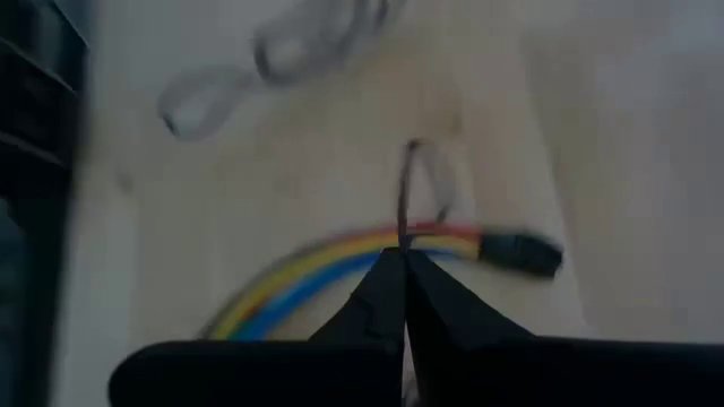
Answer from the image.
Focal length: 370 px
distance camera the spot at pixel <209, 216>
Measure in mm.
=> About 181 mm.
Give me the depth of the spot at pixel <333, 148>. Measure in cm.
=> About 19.3 cm from the camera.
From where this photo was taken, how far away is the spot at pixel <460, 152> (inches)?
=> 7.7 in or so.
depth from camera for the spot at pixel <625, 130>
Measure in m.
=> Its depth is about 0.201 m.
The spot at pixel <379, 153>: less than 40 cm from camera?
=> yes
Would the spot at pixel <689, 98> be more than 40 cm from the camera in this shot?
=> no
